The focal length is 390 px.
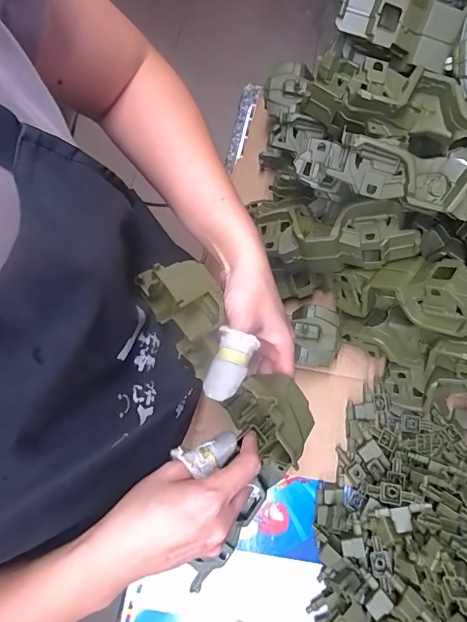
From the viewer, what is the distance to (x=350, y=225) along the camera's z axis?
0.418 m

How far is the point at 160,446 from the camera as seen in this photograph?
1.261 ft

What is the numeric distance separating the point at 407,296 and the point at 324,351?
12.7 centimetres

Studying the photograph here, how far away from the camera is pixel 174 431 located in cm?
40.2

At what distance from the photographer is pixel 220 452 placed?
303mm

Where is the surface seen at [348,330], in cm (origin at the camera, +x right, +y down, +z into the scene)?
(15.1, 2.2, 46.8)

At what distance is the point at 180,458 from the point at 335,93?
1.356 ft

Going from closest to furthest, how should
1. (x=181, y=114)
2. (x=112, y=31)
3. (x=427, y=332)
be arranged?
(x=112, y=31)
(x=181, y=114)
(x=427, y=332)

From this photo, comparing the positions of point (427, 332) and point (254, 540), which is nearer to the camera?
point (427, 332)

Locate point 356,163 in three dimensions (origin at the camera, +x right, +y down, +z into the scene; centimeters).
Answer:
(12.4, -14.4, 35.3)

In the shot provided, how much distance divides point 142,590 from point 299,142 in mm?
574

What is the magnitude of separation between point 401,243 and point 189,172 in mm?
239

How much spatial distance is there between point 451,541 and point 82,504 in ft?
1.148

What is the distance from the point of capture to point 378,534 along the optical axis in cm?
43.0

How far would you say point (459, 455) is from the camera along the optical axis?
0.446 m

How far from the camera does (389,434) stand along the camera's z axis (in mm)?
462

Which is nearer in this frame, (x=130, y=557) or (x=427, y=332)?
(x=130, y=557)

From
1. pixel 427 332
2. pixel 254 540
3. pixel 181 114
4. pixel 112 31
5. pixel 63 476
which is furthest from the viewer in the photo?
pixel 254 540

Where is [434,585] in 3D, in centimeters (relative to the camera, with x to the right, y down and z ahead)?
(21.2, 28.1, 38.7)

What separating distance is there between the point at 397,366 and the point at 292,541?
24.4cm

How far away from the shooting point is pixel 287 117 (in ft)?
1.550

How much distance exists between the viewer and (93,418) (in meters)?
0.261

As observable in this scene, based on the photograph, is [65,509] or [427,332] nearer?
[65,509]
